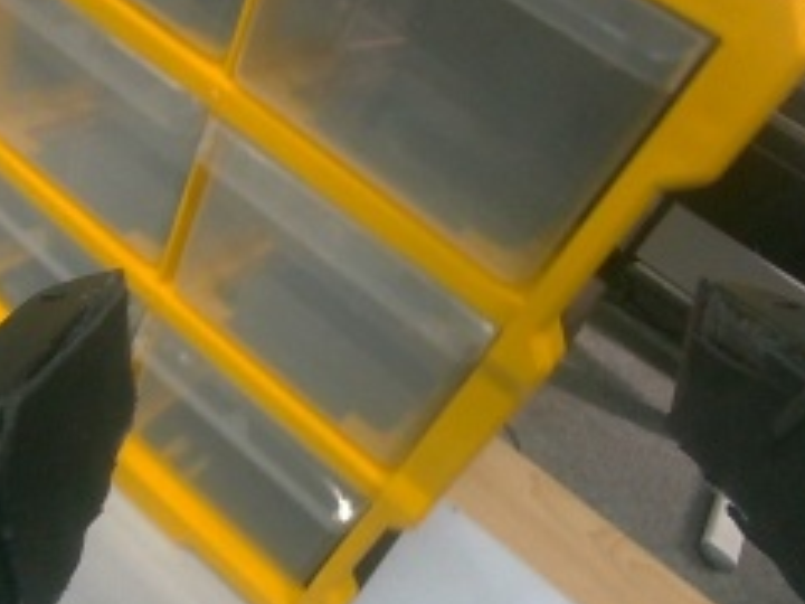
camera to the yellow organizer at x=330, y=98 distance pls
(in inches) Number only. 8.7
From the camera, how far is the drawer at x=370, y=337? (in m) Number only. 0.245
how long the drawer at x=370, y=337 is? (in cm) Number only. 11.1
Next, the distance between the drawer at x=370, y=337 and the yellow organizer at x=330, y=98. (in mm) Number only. 79
